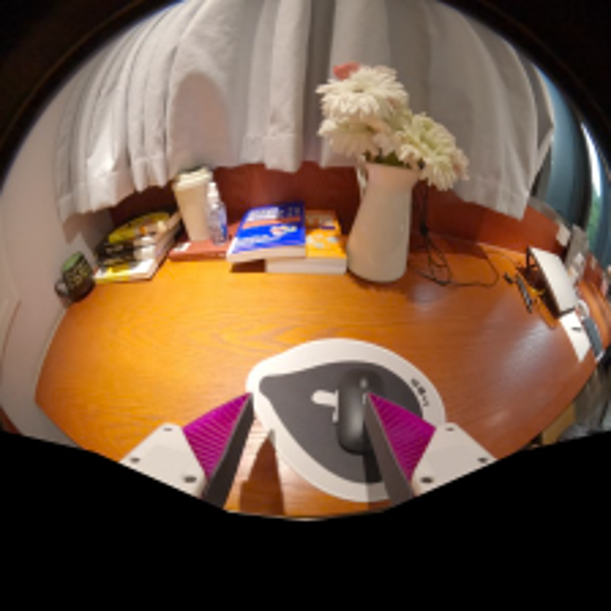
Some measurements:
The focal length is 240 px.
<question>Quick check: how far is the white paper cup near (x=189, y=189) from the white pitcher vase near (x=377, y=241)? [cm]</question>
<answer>The Euclidean distance from the white paper cup near (x=189, y=189) to the white pitcher vase near (x=377, y=241) measures 37.6 cm.</answer>
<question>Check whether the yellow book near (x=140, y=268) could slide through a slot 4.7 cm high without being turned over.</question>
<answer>yes</answer>
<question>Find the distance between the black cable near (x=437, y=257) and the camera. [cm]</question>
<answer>Relative to the camera, the black cable near (x=437, y=257) sits at a depth of 51.4 cm.</answer>
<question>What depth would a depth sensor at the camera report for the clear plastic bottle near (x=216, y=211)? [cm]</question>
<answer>The clear plastic bottle near (x=216, y=211) lies at roughly 42.5 cm from the camera.</answer>
